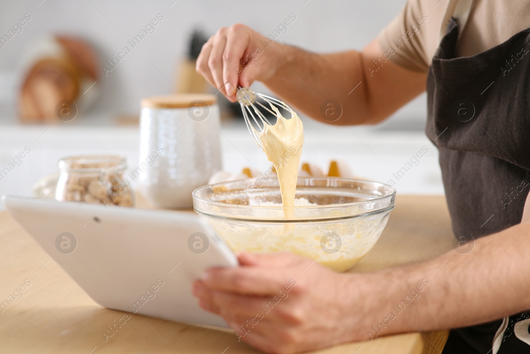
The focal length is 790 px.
- How long is the wooden canister lid, measured along its longest visible side in centimeters? Answer in a sentence.
- Based on the photo, the length of the wooden canister lid is estimated at 11.6 cm.
- Give me the longest visible dimension of the glass mixing bowl. (in centimeters) Answer in a sentence.
- The true length of the glass mixing bowl, not its pixel size, is 21.0 cm.
